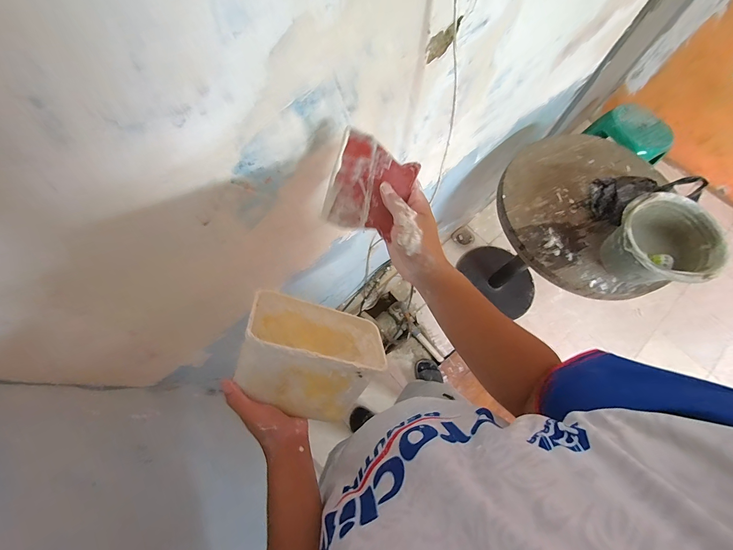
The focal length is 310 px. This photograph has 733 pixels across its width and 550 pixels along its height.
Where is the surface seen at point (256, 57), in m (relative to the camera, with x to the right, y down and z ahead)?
(-0.106, -0.211, 0.300)

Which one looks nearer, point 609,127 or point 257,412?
point 257,412

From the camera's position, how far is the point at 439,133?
27.53 inches

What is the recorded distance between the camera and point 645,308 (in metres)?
1.621

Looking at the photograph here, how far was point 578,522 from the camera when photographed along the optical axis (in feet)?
0.585

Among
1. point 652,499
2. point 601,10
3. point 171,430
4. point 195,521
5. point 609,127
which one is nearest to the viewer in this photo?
point 652,499

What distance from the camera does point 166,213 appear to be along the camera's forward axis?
36.0 centimetres

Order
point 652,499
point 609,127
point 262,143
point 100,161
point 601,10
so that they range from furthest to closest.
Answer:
point 609,127 > point 601,10 > point 262,143 > point 100,161 > point 652,499

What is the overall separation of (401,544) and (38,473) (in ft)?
1.400

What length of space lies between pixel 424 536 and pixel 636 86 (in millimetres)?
2886

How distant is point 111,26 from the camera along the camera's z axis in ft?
0.703

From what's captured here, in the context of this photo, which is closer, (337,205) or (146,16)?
(146,16)

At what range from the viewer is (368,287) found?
4.003ft

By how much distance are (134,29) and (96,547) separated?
21.35 inches

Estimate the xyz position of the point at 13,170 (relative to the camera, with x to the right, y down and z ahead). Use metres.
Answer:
(-0.266, -0.078, 0.233)

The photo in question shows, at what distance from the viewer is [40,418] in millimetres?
393

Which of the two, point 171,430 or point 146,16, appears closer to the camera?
point 146,16

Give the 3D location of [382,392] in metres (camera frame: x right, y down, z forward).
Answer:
(0.079, 0.567, 1.493)

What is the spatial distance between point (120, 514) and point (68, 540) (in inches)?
2.98

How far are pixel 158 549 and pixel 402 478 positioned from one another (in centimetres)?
39.2

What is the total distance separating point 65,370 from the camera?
0.427 meters

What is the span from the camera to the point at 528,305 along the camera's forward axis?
1.701 metres
